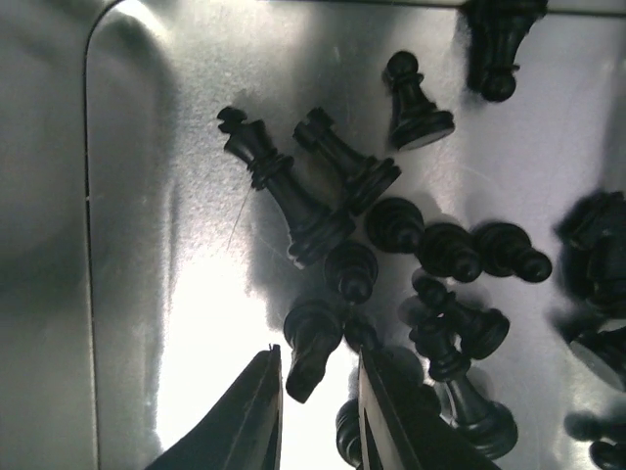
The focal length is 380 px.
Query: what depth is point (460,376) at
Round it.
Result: Maybe 4 inches.
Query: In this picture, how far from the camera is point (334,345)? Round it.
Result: Depth: 4 inches.
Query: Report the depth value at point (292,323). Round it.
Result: Approximately 4 inches.
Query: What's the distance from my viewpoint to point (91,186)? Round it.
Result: About 4 inches from the camera.
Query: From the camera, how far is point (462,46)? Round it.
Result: Point (462,46) sits about 4 inches away.
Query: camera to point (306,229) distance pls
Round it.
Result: About 4 inches from the camera.
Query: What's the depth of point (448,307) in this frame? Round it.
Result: Point (448,307) sits about 4 inches away.
